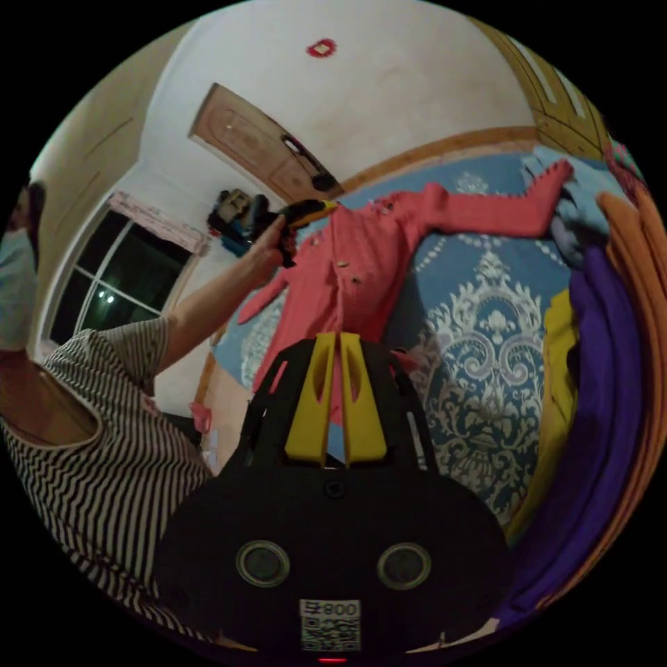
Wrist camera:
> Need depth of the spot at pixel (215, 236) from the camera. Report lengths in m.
It's 2.64 m away.
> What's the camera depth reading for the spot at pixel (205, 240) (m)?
2.61 m or so.
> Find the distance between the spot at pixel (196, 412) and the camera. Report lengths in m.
2.13 m or so.
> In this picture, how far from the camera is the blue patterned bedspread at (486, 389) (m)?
I'd estimate 0.23 m.
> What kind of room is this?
It's a bedroom with a bed, a window and pale walls.
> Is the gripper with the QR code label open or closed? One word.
Closed
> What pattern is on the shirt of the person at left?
Dark and light stripes
